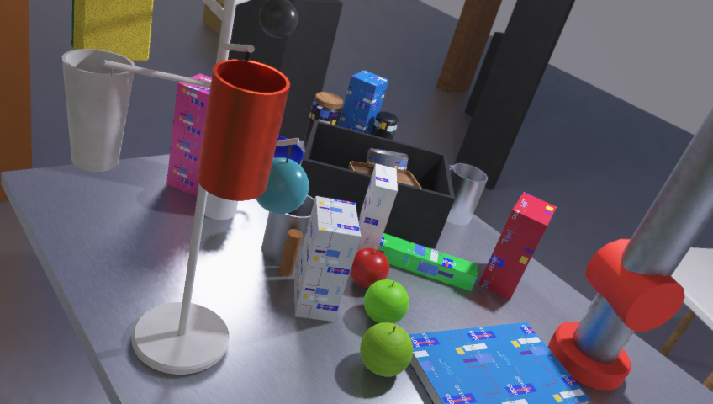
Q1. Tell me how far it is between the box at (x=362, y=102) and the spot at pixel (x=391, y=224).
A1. 13.3 in.

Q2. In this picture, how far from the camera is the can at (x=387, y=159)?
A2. 47.2 in.

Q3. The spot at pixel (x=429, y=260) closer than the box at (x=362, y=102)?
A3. Yes.

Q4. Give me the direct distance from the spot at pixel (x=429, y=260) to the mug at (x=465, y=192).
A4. 9.3 in.

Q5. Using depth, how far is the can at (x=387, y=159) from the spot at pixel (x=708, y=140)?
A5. 22.8 in.

